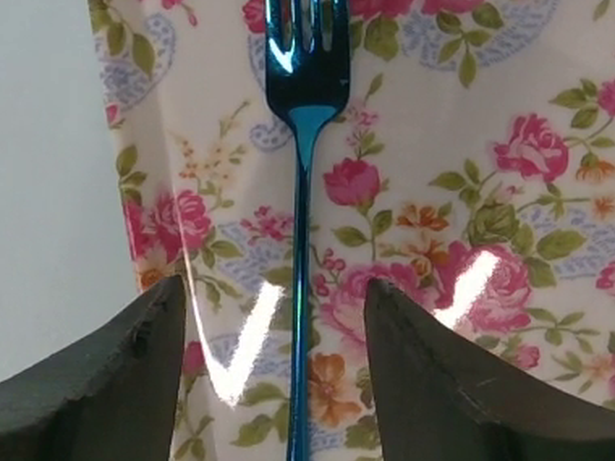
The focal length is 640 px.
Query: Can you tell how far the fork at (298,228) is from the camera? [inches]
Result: 7.3 in
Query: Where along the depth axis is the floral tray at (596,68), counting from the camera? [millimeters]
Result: 168 mm
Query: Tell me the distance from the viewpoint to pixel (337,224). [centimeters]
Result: 18.6 cm
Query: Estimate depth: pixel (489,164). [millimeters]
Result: 177 mm
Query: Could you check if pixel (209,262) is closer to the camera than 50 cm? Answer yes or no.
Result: Yes
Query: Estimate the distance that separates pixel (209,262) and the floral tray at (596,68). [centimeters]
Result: 12.1 cm
